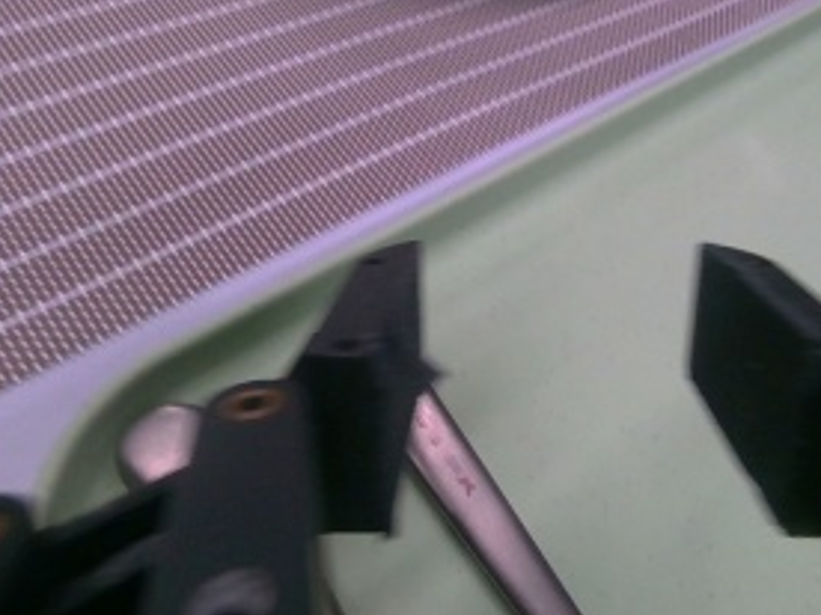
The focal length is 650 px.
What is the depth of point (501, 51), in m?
0.199
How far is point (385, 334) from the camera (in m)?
0.078
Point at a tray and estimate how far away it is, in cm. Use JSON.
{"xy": [754, 120], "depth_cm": 20.7}
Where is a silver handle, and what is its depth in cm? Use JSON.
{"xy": [480, 515], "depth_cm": 12.7}
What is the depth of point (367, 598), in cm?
11.5
